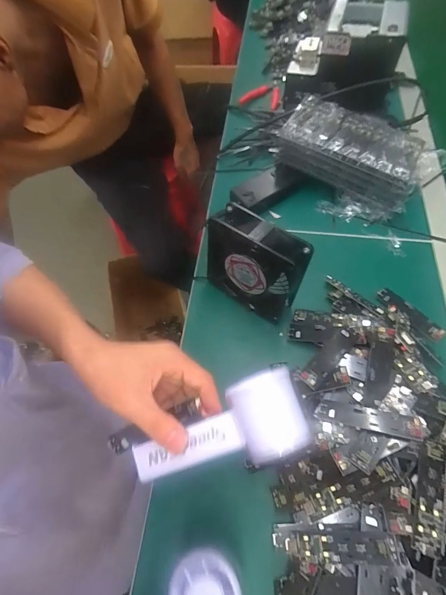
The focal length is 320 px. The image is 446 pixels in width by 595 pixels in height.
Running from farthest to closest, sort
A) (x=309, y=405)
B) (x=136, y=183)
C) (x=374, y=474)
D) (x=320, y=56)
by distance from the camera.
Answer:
(x=136, y=183), (x=320, y=56), (x=309, y=405), (x=374, y=474)

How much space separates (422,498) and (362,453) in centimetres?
6.0

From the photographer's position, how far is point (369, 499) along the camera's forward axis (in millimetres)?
292

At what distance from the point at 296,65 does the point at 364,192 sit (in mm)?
294

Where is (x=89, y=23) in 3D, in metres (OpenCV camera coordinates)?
(-0.203, -0.415, 0.488)

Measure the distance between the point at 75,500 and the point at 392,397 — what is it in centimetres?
33.5

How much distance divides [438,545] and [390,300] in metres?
0.270

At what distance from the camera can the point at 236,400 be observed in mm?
255

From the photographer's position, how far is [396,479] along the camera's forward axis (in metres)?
0.289

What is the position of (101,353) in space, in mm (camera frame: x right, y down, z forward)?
(-110, 50, 291)

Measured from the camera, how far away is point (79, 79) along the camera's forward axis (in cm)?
57.9

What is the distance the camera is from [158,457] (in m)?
0.273

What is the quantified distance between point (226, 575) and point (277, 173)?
0.517 m

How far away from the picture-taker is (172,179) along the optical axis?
3.302 feet

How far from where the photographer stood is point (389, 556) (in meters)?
0.272

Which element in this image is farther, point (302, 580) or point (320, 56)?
point (320, 56)

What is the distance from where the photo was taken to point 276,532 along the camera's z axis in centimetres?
30.7

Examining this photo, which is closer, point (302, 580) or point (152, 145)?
point (302, 580)

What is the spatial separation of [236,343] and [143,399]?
0.553 feet

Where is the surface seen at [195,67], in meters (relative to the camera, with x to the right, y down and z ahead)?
(-0.119, -0.999, 1.401)

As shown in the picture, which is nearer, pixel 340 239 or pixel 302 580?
pixel 302 580

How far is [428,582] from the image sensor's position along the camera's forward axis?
0.885ft

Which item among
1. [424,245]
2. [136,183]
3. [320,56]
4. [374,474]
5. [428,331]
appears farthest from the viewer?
[136,183]
